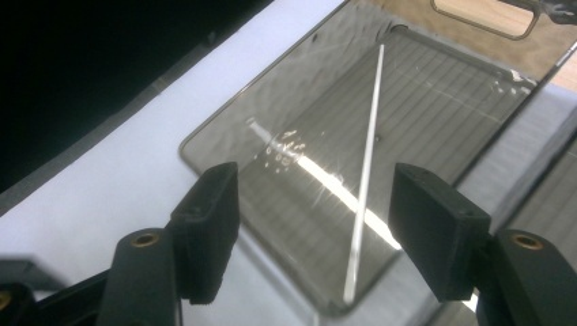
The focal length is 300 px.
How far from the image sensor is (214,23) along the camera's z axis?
127.1 centimetres

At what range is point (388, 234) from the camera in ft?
0.74

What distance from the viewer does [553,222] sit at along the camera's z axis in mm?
204

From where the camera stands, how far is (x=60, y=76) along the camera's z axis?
97.9 cm

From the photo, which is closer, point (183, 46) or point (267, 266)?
point (267, 266)

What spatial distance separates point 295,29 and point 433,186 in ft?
1.06

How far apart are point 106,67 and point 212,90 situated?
963 mm

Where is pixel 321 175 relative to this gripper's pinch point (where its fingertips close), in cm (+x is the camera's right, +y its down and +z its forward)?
(2.0, 0.5, 14.5)

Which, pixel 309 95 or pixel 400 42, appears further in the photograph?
pixel 400 42

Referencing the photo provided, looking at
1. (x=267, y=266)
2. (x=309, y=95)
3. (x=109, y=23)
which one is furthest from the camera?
(x=109, y=23)

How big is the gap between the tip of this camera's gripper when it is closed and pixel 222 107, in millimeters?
132

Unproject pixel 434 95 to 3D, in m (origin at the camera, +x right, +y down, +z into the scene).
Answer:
(0.134, -0.062, 0.269)

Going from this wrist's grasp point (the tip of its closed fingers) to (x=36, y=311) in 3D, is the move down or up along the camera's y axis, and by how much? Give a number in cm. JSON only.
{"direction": "down", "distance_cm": 2.4}

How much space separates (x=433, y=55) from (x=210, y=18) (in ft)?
3.85

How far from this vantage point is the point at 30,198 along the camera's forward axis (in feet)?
1.04

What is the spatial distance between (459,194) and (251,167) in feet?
0.71

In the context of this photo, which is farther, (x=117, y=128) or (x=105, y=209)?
(x=117, y=128)

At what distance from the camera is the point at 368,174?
24.8cm

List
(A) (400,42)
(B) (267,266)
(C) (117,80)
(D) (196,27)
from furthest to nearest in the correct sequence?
(D) (196,27) → (C) (117,80) → (A) (400,42) → (B) (267,266)

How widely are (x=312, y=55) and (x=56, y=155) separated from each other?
4.260 feet

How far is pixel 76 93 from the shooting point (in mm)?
1054

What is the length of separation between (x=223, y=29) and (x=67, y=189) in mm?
1190

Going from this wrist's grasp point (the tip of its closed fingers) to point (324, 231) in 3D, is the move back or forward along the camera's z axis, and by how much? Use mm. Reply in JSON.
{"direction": "forward", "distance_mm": 123}

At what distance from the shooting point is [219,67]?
13.91 inches

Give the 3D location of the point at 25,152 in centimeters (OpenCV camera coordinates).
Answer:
(-96.9, -3.8, 108.2)

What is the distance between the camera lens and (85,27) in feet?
3.07

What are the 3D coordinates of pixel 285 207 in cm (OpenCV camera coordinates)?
(-0.3, 3.8, 25.2)
